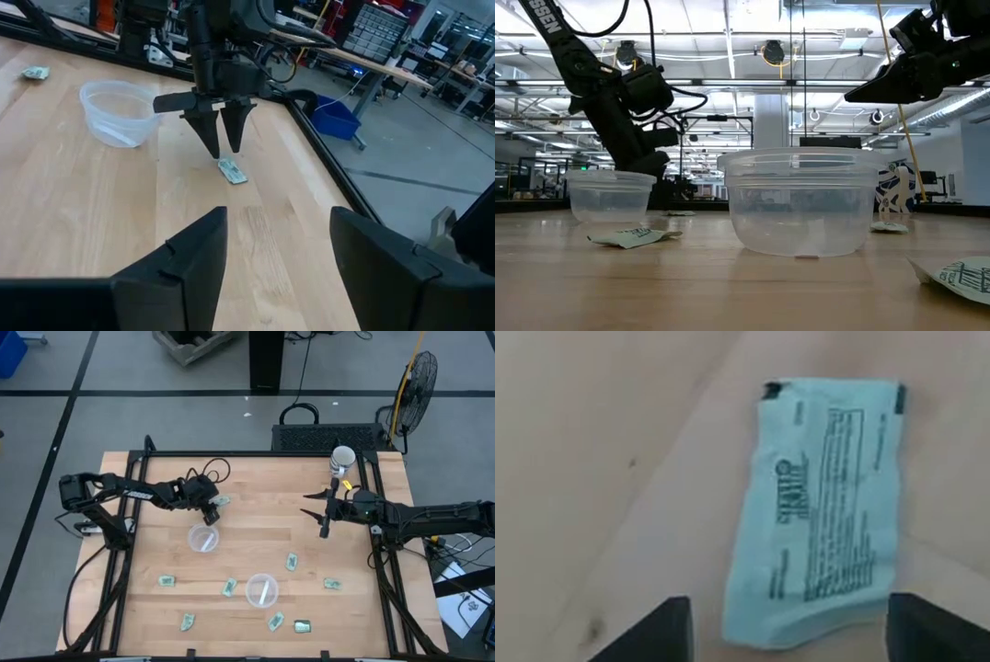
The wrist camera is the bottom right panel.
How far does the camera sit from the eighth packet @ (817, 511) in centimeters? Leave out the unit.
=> 11.6
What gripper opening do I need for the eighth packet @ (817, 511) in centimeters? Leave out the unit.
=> 3.0
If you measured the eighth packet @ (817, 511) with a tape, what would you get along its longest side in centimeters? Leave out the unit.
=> 5.4
